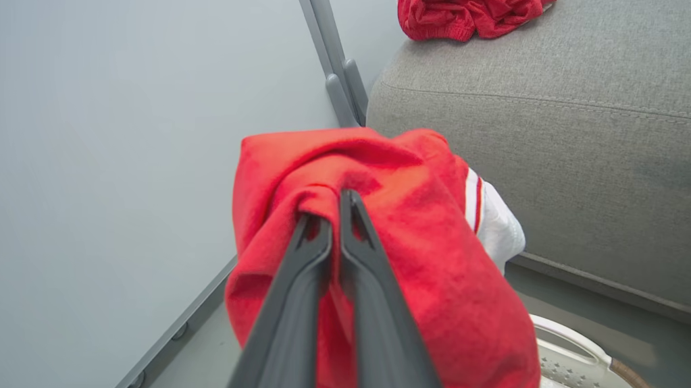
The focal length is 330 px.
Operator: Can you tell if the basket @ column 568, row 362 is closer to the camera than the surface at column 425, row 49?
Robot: Yes
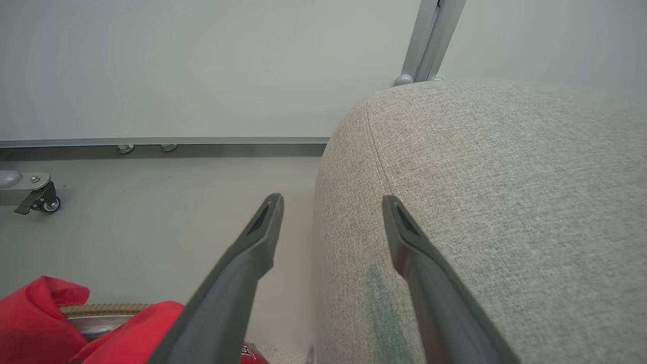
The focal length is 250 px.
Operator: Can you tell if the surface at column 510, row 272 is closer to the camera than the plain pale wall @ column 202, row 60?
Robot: Yes
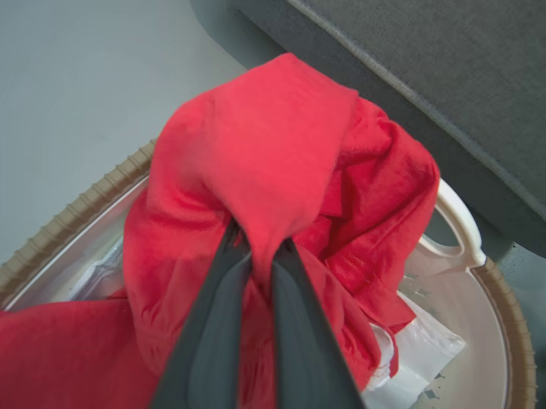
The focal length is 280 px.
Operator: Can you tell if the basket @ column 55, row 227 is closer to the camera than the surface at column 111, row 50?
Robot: Yes
